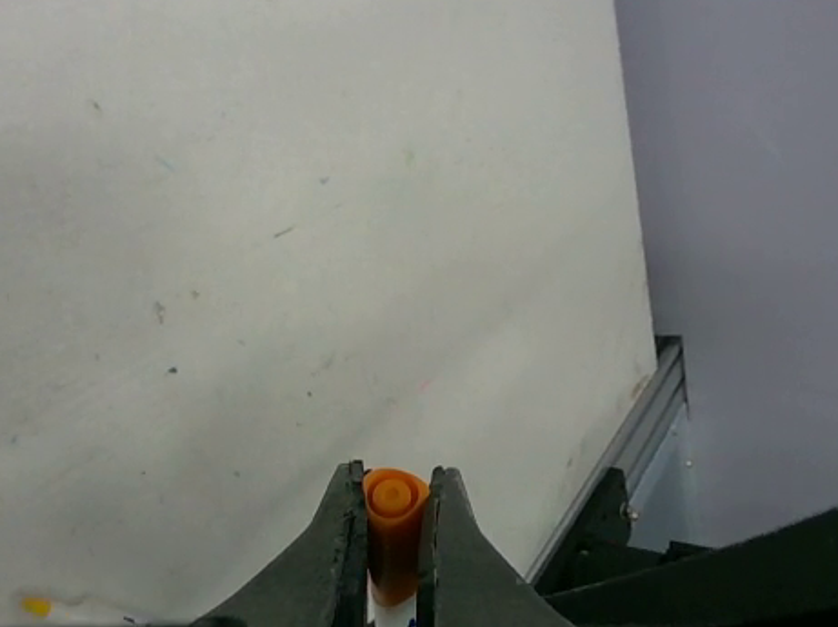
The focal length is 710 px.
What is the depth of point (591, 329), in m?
0.54
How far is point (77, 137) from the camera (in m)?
0.21
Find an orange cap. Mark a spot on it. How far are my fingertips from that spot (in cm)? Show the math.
Where the fingertips would meet: at (415, 473), depth: about 14.8 cm
Orange cap: at (397, 495), depth: about 12.6 cm
Ahead = object depth - fingertip depth = 12.6 - 14.8 = -2.2 cm
Right of the fingertips: about -0.2 cm
Down from the fingertips: about 0.0 cm
Straight-line distance = sqrt(ahead^2 + right^2 + down^2) = sqrt((-2.2)^2 + (-0.2)^2 + 0.0^2) = 2.2 cm
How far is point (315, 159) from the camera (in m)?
0.29
